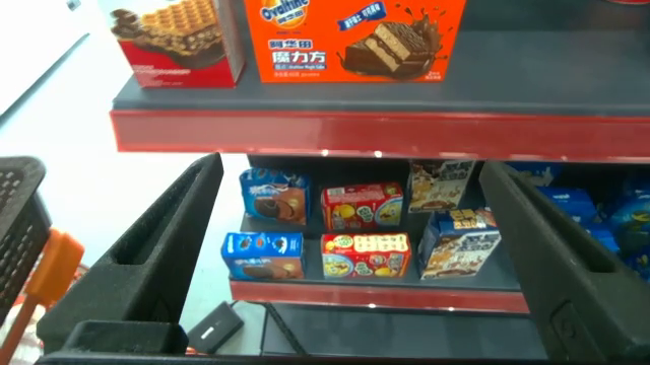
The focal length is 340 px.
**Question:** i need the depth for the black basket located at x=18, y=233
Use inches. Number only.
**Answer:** 12.3

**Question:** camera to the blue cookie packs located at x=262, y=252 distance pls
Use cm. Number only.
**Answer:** 55.3

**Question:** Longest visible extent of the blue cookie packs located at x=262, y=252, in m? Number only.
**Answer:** 0.132

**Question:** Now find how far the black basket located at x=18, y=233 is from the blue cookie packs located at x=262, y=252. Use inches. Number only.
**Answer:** 12.2

